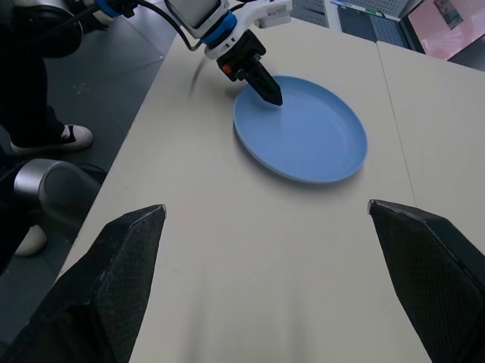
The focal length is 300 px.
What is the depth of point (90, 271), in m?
0.062
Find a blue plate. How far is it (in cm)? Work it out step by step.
Position in the image: (301, 128)
Endpoints: (233, 106), (366, 154)
Span in pixels = √((366 - 233)² + (154 - 106)²) = 141 px
Actual span ≈ 18.3 cm
Depth = focal length · actual span / span in pixels = 300 · 18.3 / 141 = 38.9 cm
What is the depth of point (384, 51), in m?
0.607
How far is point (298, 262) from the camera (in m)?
0.309
